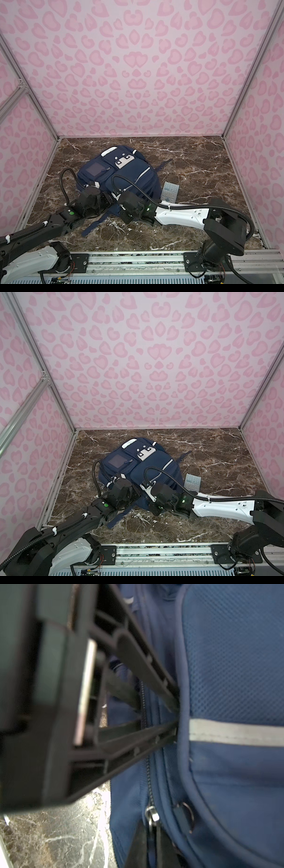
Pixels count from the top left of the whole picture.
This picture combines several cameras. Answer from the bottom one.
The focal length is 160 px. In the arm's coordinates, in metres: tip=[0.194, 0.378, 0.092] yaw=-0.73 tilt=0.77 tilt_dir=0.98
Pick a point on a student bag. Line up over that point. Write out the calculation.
Student bag: pixel (267, 657)
Where the gripper would land: (146, 817)
Gap right in the picture ≈ 0.069 m
Gap up in the picture ≈ 0.078 m
Picture right, in the arm's axes = (cos(yaw), sin(yaw)) = (cos(-0.73), sin(-0.73)) = (0.745, -0.667)
Picture up, in the arm's axes = (-sin(yaw), cos(yaw)) = (0.667, 0.745)
Move = gap right × picture right + gap up × picture up = 0.069 × (0.745, -0.667) + 0.078 × (0.667, 0.745) = (0.103, 0.012) m
Goal = tip + move = (0.194, 0.378) + (0.103, 0.012) = (0.297, 0.390) m
Length of the move = √(0.103² + 0.012²) = 0.104 m
Lined up to begin with (within 0.02 m)? 0.104 ≥ 0.02, so no
